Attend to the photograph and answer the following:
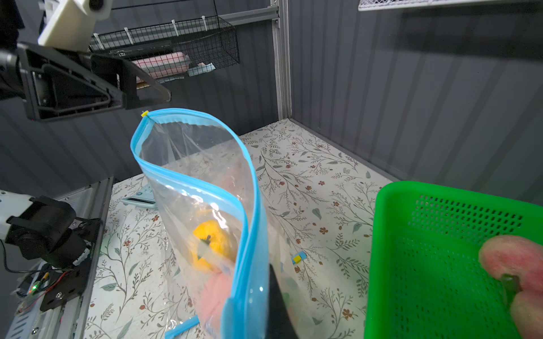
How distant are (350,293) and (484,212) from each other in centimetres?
24.7

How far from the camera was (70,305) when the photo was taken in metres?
0.37

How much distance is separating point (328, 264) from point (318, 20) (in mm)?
620

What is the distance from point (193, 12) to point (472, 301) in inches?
34.03

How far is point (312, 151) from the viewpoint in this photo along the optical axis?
637 mm

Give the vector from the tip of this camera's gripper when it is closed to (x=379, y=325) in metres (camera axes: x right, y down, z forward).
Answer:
(0.129, 0.114, 0.116)

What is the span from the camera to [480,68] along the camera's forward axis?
0.32m

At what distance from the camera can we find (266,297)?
0.234 feet

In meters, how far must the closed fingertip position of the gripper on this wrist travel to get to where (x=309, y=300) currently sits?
0.29

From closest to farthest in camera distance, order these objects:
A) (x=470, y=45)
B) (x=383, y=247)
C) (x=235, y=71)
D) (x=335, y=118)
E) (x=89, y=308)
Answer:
(x=383, y=247) → (x=470, y=45) → (x=89, y=308) → (x=335, y=118) → (x=235, y=71)

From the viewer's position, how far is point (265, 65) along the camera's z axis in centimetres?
76.7

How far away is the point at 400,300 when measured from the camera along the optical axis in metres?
0.30

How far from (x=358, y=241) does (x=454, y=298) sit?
144 mm

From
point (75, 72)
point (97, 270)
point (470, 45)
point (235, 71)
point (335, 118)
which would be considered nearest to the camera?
point (75, 72)

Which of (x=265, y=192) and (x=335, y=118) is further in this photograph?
(x=335, y=118)

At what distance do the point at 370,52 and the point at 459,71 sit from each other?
184mm

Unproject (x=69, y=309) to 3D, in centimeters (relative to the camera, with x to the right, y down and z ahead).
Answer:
(-36.8, 25.5, 36.1)

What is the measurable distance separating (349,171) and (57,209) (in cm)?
68.2

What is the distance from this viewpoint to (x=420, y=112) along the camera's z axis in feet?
1.36

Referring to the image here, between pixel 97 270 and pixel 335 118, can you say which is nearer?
pixel 97 270

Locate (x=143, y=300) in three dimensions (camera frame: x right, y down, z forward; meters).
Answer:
(-0.224, 0.235, 0.356)

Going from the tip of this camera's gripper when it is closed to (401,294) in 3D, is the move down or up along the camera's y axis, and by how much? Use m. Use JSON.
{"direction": "down", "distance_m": 0.141}

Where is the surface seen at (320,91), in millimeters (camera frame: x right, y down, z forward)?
(201, -243, 663)

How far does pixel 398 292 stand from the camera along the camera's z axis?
1.009 ft

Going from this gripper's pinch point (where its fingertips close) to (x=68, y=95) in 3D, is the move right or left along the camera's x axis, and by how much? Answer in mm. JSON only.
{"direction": "left", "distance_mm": 186}

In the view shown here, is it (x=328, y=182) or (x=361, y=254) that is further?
(x=328, y=182)

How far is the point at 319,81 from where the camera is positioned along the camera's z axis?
0.65 meters
